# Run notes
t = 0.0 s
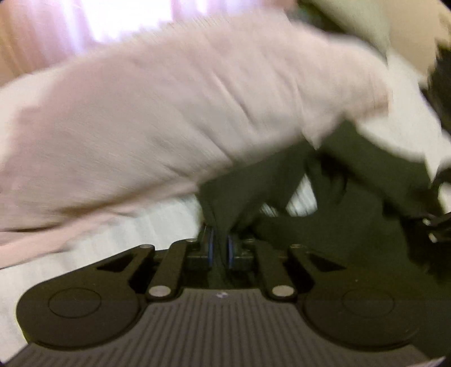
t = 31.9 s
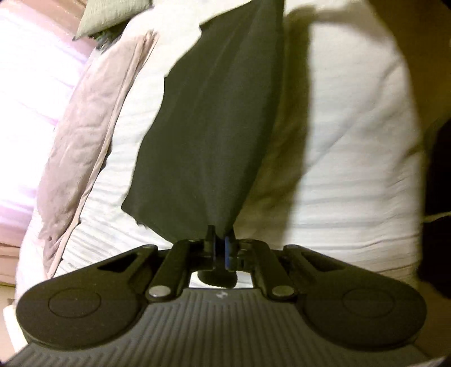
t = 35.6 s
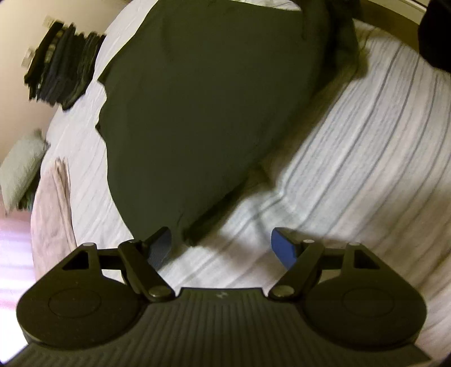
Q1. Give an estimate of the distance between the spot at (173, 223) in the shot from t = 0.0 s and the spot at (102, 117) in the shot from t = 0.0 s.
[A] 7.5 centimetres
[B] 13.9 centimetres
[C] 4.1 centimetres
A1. B

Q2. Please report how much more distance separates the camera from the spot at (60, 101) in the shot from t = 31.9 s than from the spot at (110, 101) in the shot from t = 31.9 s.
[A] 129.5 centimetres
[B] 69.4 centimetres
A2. B

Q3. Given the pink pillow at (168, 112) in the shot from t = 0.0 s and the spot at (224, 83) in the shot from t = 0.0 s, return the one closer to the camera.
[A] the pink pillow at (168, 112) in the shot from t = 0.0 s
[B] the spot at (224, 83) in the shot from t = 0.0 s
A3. A

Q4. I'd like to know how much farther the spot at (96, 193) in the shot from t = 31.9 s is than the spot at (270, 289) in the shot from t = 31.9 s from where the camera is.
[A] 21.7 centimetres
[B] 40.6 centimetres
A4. B

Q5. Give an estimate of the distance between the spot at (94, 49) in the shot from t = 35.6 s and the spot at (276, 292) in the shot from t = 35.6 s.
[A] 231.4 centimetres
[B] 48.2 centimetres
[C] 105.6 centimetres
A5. C

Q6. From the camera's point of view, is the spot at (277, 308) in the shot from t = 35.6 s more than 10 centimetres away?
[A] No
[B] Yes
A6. A

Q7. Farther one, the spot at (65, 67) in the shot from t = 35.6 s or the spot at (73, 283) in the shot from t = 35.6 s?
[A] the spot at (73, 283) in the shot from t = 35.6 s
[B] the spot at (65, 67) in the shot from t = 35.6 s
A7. B

